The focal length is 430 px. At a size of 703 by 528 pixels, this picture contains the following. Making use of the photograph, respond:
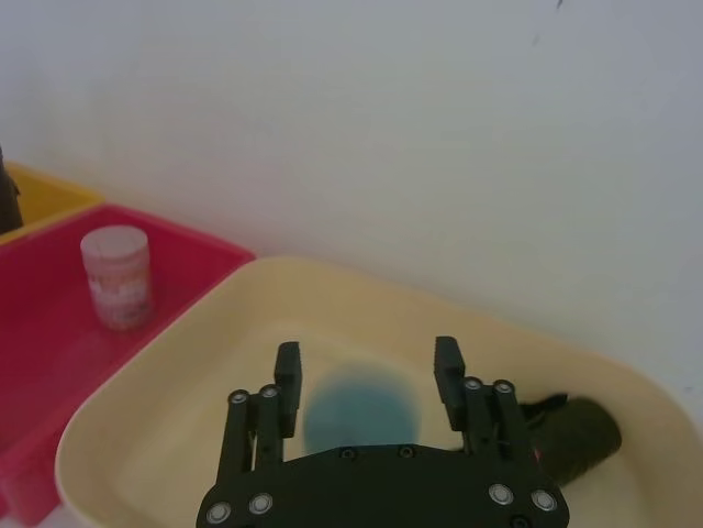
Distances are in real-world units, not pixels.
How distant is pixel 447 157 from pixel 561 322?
0.181 m

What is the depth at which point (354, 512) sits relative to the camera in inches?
3.85

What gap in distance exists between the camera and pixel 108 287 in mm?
344

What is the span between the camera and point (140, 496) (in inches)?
10.62

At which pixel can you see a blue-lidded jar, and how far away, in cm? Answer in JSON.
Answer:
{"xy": [361, 410], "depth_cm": 35.0}

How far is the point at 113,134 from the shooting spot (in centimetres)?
46.2

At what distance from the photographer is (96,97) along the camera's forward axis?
0.448 meters

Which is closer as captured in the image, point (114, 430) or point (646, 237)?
point (114, 430)

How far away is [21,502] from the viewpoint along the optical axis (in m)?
0.225

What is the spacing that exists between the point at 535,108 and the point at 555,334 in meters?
0.202

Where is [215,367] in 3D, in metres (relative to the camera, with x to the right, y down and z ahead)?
(-0.113, 0.085, 0.352)

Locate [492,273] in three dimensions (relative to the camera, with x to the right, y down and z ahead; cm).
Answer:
(12.6, 0.8, 39.0)

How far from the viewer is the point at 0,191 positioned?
39.1 cm

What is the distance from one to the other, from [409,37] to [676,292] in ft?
0.940

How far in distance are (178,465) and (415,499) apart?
24.7cm

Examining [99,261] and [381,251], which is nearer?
[99,261]

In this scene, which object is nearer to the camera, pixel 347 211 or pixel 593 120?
pixel 593 120

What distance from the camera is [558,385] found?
13.72 inches
